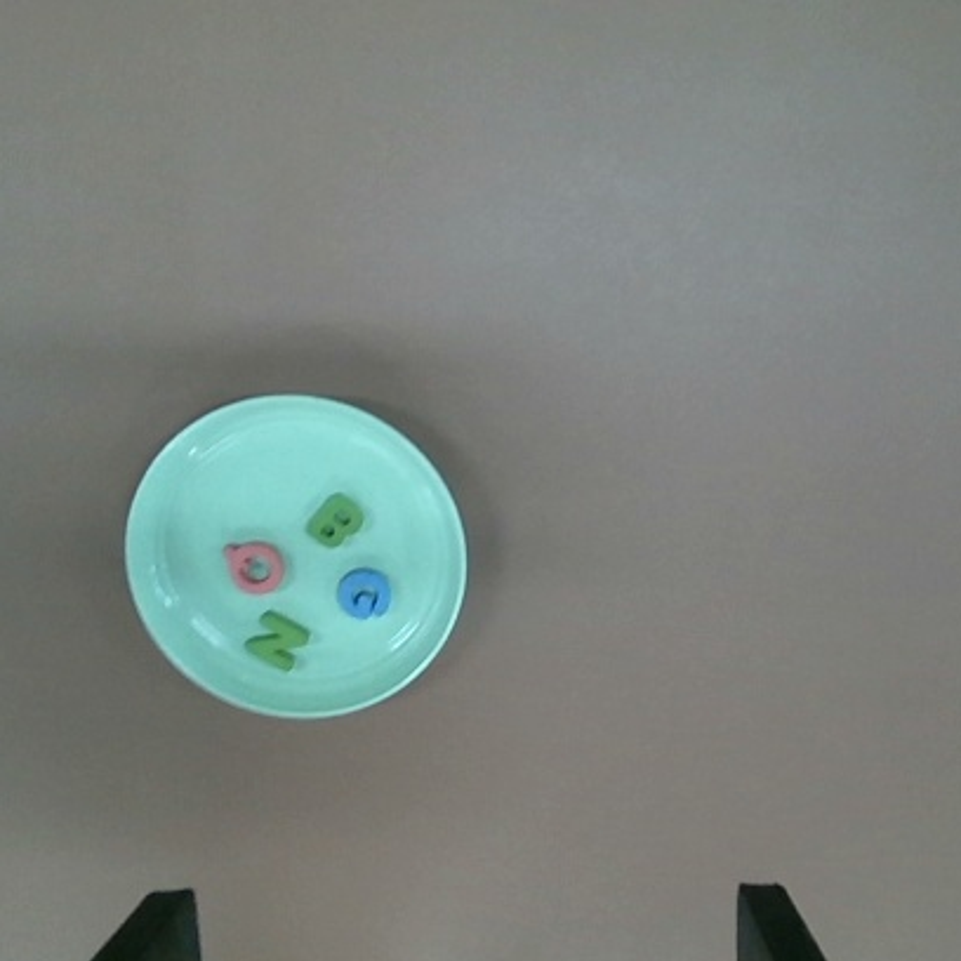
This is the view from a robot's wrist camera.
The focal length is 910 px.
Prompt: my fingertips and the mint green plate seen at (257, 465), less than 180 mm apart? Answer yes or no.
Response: no

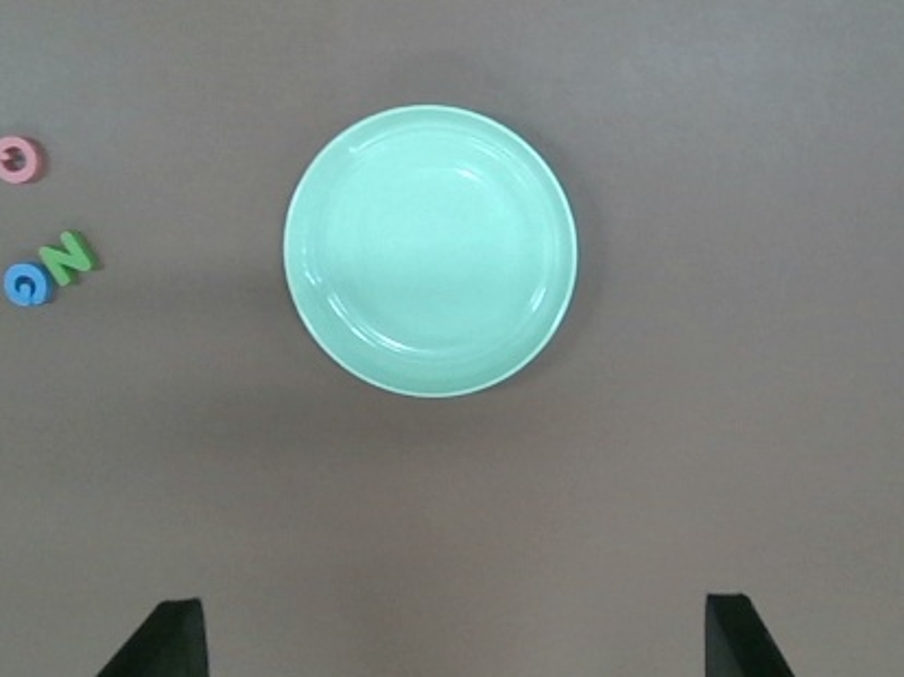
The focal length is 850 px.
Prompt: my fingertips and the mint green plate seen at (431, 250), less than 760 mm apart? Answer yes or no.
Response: yes

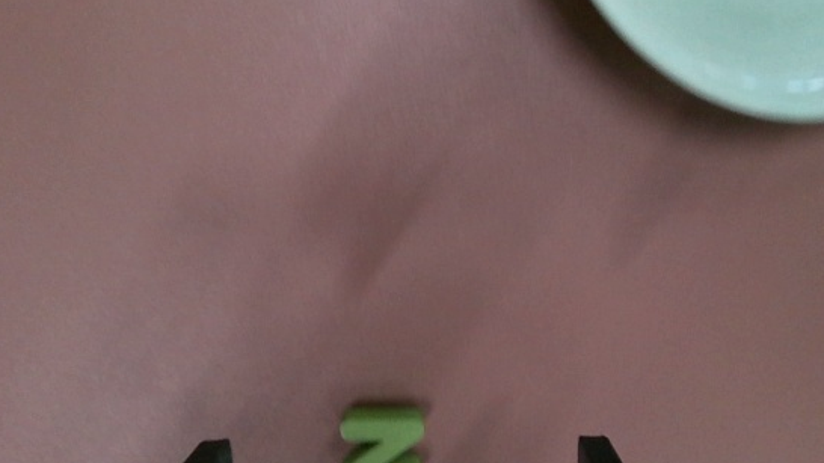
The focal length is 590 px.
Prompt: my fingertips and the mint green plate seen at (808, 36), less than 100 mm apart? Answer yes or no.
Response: no

